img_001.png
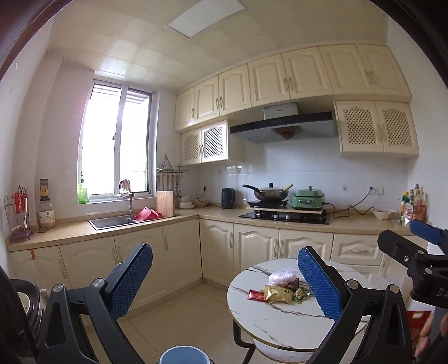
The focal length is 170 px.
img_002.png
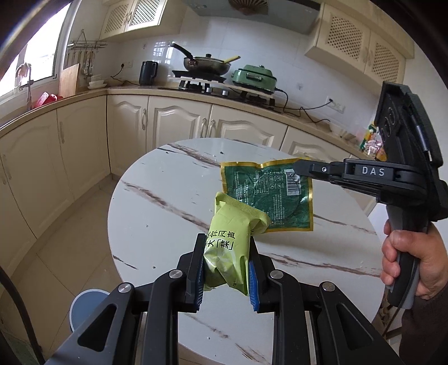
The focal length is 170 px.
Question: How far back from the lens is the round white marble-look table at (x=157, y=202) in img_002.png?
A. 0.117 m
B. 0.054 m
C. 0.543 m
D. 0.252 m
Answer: D.

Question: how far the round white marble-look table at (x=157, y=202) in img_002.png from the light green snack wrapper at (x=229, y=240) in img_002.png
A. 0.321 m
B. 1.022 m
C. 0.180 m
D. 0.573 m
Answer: C.

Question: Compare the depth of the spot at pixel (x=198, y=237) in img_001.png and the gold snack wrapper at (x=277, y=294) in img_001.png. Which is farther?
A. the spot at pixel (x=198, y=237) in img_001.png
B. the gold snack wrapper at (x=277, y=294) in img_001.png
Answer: A.

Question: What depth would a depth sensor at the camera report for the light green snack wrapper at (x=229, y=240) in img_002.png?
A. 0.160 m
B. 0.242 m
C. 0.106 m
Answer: C.

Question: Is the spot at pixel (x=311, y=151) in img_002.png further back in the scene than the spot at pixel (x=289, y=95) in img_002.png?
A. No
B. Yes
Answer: A.

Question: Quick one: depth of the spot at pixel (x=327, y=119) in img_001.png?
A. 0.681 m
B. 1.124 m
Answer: B.

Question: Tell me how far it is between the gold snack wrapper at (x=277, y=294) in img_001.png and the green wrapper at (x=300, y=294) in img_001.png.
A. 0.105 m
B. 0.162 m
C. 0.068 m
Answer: C.

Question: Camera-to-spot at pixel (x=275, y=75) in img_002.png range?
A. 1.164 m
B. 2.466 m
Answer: A.

